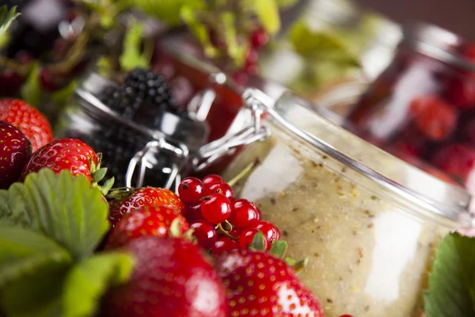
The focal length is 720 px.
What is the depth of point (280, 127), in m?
0.325
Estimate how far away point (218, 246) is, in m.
0.265
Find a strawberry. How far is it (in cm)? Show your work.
Location: (69, 161)
Edge pixels: (33, 154), (112, 177)
Size in pixels = √((112 − 33)² + (177 − 154)²) = 82 px
Actual size ≈ 3.1 cm
Distance = focal length × actual size / size in pixels = 720 × 3.1 / 82 = 27.2 cm
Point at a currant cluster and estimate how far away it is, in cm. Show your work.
Location: (222, 215)
Edge pixels: (178, 187), (270, 247)
Size in pixels = √((270 − 178)² + (247 − 187)²) = 110 px
Actual size ≈ 4.3 cm
Distance = focal length × actual size / size in pixels = 720 × 4.3 / 110 = 28.1 cm
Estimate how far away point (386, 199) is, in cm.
30.4
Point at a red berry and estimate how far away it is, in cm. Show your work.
Location: (145, 225)
Edge pixels: (109, 235), (181, 215)
Size in pixels = √((181 − 109)² + (235 − 215)²) = 75 px
Actual size ≈ 2.5 cm
Distance = focal length × actual size / size in pixels = 720 × 2.5 / 75 = 24.0 cm
